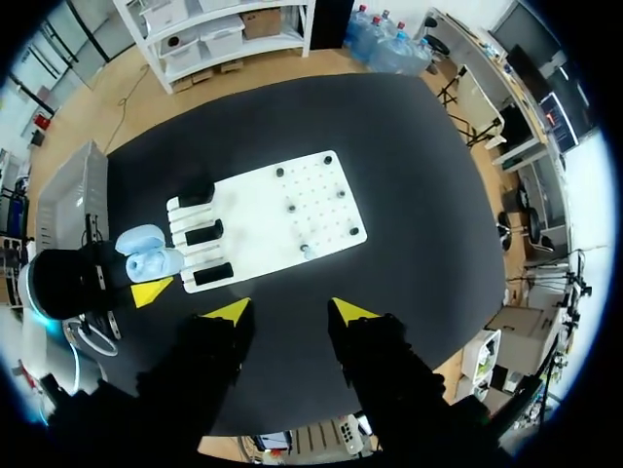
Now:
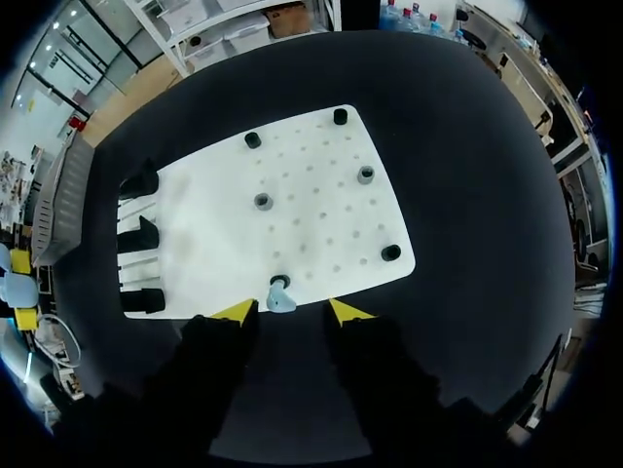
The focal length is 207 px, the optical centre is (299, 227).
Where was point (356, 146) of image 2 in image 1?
[336, 177]
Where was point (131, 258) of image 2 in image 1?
[196, 248]
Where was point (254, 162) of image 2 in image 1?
[281, 186]
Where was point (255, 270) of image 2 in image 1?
[290, 244]
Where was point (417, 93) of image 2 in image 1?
[372, 136]
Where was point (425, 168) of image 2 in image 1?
[372, 187]
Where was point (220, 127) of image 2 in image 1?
[251, 158]
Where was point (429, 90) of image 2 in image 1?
[381, 132]
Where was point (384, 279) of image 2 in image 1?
[352, 244]
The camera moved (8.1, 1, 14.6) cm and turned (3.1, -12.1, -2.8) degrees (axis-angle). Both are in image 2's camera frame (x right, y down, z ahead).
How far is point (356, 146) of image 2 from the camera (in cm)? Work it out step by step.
Same point in image 1: (336, 177)
Lens distortion: too large to triangulate
Depth by eye ~ 16.2 cm
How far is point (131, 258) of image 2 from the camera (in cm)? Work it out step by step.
Same point in image 1: (196, 248)
Lens distortion: too large to triangulate
Depth by eye ~ 17.2 cm
